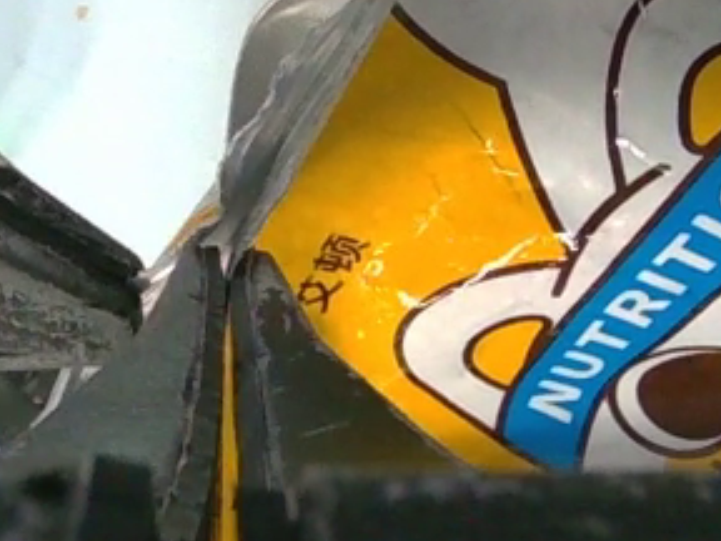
In the depth comparison of the spot at <624, 401> and the spot at <118, 56>, the closer one is the spot at <624, 401>.
The camera sees the spot at <409, 106> at a depth of 0.156m.
The range from the camera to the spot at <639, 291> is 0.174m.
Judging by eye, the spot at <466, 181> is 0.162m from the camera.
The estimated depth of the spot at <654, 324> from the camera is 0.178m.
